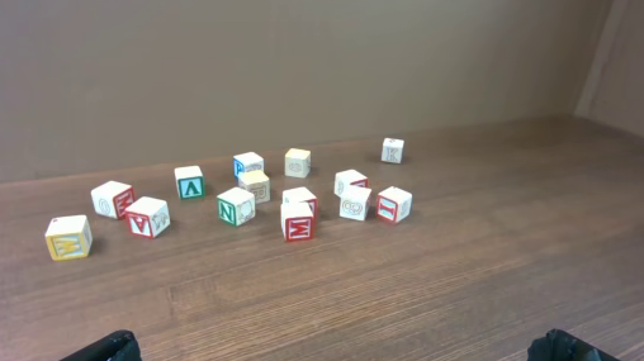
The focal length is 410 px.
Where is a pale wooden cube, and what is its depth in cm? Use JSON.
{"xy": [254, 180], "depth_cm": 49.2}
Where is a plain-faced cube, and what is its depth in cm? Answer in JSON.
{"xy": [112, 194], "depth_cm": 44.2}
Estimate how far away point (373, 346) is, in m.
0.323
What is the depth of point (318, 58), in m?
0.630
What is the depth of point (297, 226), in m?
0.433
